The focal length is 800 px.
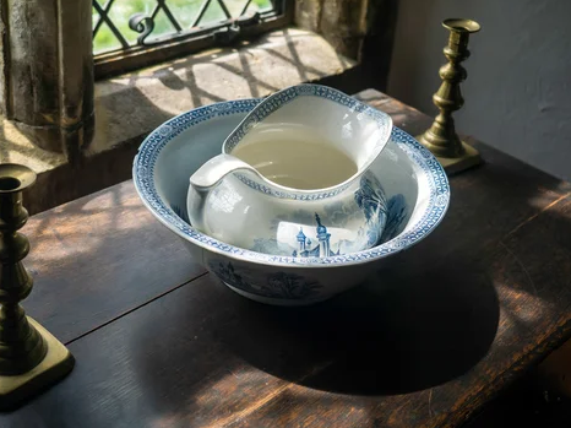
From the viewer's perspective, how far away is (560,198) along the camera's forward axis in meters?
1.26

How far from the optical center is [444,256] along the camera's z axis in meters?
1.12

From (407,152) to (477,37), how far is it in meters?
0.92

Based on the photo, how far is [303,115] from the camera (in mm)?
1070

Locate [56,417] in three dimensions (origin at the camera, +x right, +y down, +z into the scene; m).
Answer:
(-0.24, 0.21, 0.82)

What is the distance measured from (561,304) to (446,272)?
149mm

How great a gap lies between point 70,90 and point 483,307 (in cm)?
84

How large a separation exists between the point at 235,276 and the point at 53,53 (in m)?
0.71

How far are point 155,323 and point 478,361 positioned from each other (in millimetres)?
382

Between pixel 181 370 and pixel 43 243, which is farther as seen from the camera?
pixel 43 243

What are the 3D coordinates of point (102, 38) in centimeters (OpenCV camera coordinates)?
(-39, -37, 171)

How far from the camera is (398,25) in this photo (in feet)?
6.77

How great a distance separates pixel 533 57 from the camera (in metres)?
1.81

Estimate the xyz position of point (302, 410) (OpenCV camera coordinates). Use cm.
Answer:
(2, 21, 86)

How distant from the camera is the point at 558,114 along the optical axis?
1.82 metres

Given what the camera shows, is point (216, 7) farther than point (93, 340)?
Yes

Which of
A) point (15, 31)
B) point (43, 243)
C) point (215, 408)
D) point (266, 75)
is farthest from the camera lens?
point (266, 75)

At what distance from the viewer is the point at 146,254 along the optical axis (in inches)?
41.8

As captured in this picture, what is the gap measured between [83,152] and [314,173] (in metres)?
0.63

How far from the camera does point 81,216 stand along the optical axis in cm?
111

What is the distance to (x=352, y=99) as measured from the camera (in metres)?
1.07

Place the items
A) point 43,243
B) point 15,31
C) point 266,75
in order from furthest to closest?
1. point 266,75
2. point 15,31
3. point 43,243

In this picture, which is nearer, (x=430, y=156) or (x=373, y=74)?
(x=430, y=156)
